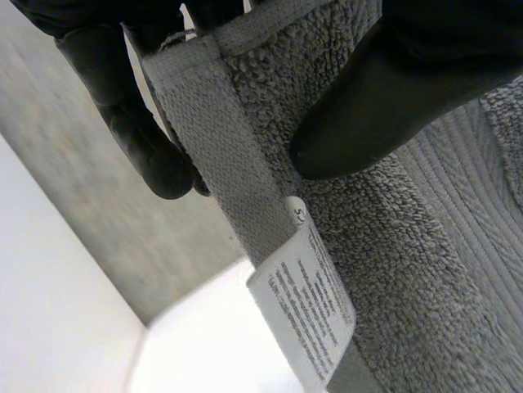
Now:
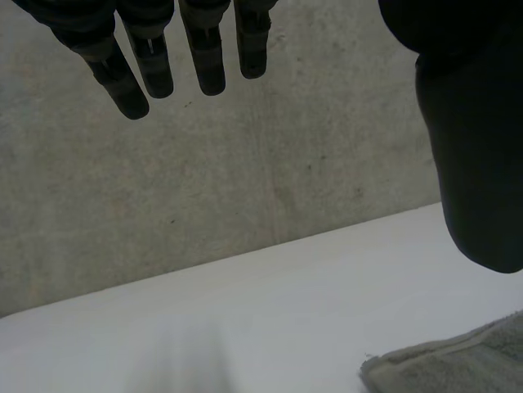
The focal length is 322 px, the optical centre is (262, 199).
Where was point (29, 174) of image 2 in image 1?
[134, 193]
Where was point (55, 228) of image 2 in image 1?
[170, 231]
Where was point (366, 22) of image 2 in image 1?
out of view
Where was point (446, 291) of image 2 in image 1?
out of view
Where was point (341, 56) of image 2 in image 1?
out of view
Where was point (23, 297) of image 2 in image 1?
[166, 296]
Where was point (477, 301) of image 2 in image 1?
out of view
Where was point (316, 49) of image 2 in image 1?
out of view
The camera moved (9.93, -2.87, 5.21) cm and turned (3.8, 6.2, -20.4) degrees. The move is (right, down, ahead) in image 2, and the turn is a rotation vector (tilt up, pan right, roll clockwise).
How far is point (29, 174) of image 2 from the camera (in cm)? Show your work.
Match in image 1: (134, 193)
Lens distortion: small
Corrected for the turn = (134, 193) rotated by (-3.8, -6.2, 20.4) degrees = (100, 162)
Shift in x = 100 - 29 = 71 px
Pixels from centre = 100 - 262 = -162 px
Depth = (focal length * move right - pixels from centre * move ahead) / shift = (322 * 9.93 - (-162) * 5.21) / 71 = (3197.46 - (-844.02)) / 71 = 4041.48 / 71 = 56.9 cm
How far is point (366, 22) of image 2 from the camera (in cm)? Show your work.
Match in image 1: out of view, so can't triangulate
Depth by eye: about 70.0 cm
